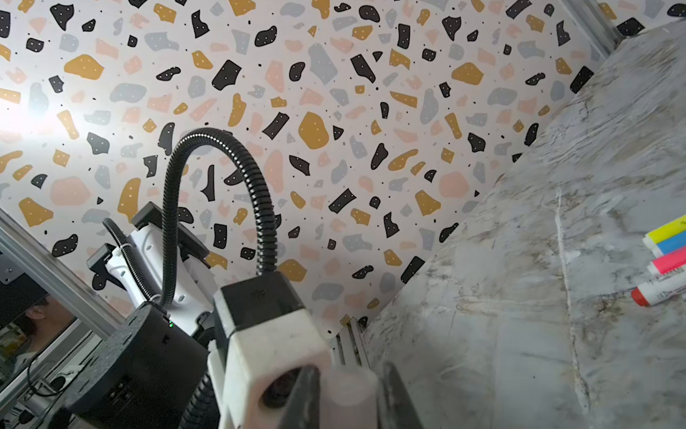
### Is the camera more than 18 centimetres away from the point at column 610, row 181? Reply YES or NO.
YES

### Tell me how far it is between the point at column 610, row 181 and the point at column 277, row 128. Use cm.
52.2

### Less than 100 centimetres between the lens and the point at column 511, row 296? Reply YES or NO.
YES

### Compare the depth of the point at column 297, row 12 and the point at column 140, row 277; which is closer to the camera?
point at column 140, row 277

